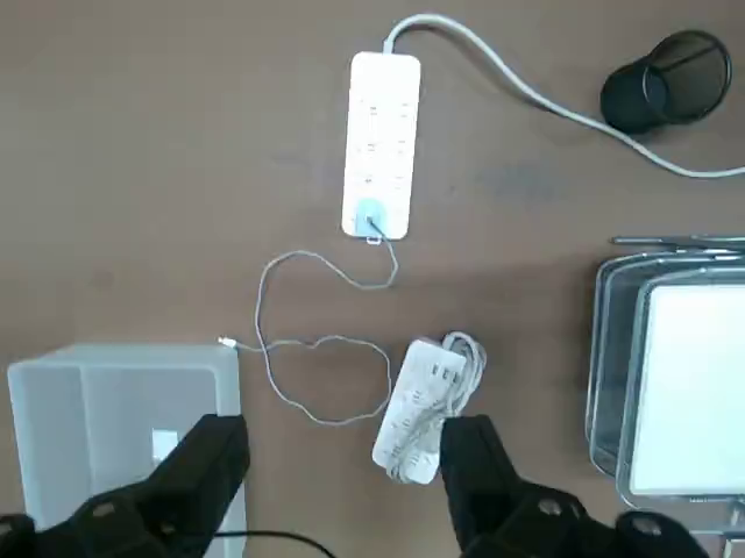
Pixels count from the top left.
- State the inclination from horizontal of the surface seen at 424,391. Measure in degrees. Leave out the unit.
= 18
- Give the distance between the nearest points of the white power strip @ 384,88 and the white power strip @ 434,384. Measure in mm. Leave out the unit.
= 131
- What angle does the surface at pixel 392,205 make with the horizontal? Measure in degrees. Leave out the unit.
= 1
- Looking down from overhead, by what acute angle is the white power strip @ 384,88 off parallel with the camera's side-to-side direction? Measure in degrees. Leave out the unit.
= 86
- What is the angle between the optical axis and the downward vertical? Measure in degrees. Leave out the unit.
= 10
